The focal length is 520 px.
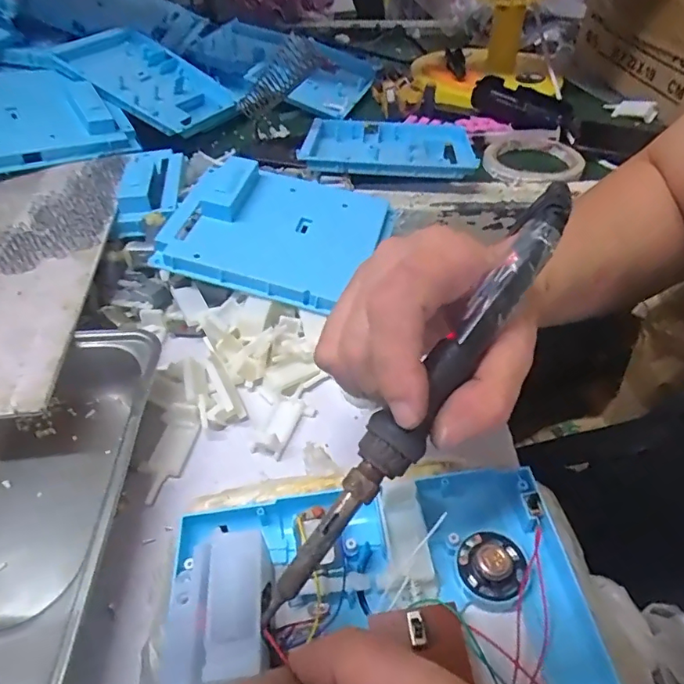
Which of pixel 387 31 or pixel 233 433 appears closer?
pixel 233 433

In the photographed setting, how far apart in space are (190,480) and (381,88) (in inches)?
21.11

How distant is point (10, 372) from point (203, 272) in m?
0.131

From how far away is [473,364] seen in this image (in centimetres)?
19.5

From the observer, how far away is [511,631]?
0.687 ft

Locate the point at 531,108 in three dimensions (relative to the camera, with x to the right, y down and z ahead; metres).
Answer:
(0.221, -0.271, 0.604)

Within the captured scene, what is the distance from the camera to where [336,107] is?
618mm

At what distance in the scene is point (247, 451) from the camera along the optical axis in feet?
1.007

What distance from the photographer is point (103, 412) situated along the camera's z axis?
323 millimetres

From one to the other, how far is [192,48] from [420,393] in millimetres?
677

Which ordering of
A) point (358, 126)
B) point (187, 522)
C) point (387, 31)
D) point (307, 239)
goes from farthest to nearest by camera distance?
point (387, 31)
point (358, 126)
point (307, 239)
point (187, 522)

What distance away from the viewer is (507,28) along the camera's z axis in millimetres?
652

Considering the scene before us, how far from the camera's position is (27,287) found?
1.118 feet

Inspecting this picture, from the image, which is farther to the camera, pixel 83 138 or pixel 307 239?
pixel 83 138

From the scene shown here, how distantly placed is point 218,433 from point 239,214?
0.167 meters

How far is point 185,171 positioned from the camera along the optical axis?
0.492 meters

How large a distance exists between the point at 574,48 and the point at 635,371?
0.485 m

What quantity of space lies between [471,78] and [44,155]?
0.479 metres

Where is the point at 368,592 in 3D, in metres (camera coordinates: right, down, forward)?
(0.011, 0.104, 0.217)

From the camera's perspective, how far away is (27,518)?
27.6 cm

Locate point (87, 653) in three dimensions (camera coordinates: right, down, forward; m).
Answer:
(-0.114, 0.139, 0.232)

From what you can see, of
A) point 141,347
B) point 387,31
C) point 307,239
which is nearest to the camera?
point 141,347
